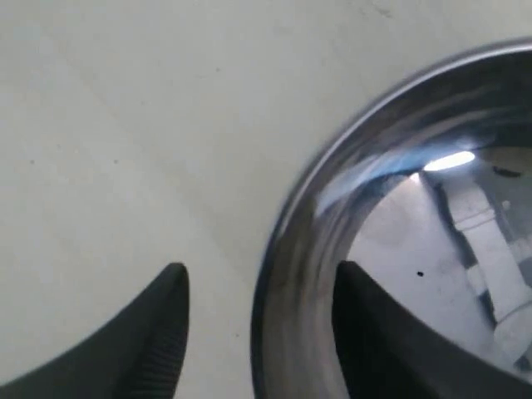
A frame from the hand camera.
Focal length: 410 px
How far must I translate sideways so my jaws align with the smooth steel bowl at (399, 249), in millimetres? Answer in JSON. Positive means right.
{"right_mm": 51}

I need the approach-axis distance from the fingertips to the smooth steel bowl at (399, 249). I need it in millimetres. Answer in JSON.
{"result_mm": 33}

